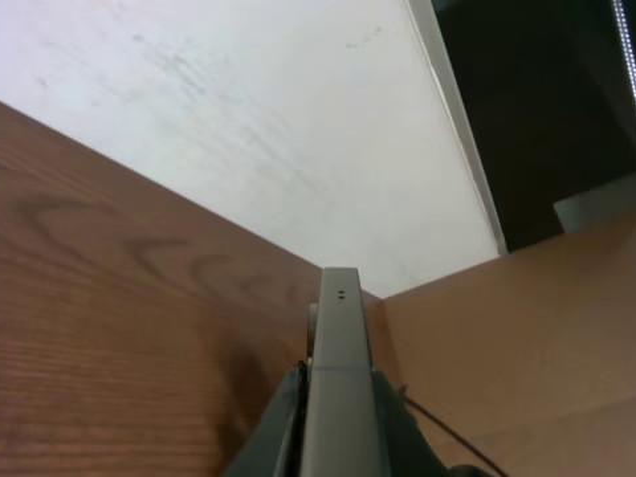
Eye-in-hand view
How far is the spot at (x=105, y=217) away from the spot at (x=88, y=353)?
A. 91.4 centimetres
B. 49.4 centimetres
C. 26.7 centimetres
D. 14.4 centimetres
D
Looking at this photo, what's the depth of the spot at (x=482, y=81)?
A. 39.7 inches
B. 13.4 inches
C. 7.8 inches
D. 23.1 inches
D
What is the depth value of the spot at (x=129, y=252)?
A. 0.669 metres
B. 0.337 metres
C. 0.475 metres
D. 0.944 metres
C
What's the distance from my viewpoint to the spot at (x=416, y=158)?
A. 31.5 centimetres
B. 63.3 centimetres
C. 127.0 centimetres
B
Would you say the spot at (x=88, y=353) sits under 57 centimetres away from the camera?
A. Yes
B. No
A
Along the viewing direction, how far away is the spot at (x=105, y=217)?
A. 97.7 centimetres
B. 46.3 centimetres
B
